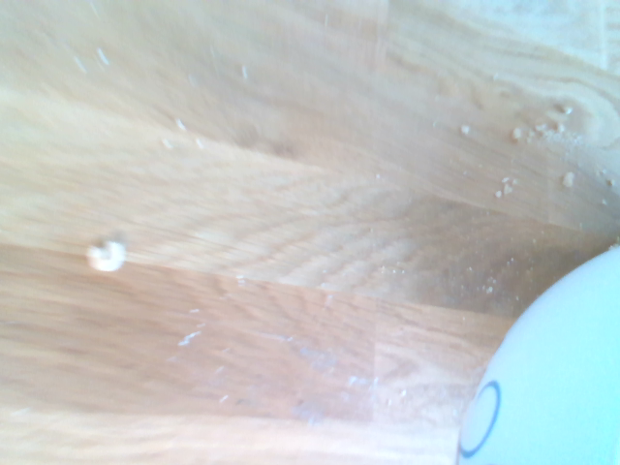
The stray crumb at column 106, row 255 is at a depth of 19 cm.
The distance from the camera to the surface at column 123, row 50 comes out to 20 cm.
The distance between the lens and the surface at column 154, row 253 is 20 cm.
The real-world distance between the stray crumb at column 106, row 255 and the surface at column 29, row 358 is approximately 4 cm.
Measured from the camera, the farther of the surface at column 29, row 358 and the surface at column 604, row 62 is the surface at column 604, row 62.
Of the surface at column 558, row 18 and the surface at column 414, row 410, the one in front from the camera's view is the surface at column 414, row 410.
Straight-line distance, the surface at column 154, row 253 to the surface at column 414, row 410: 12 cm.
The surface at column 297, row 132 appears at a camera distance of 23 cm.
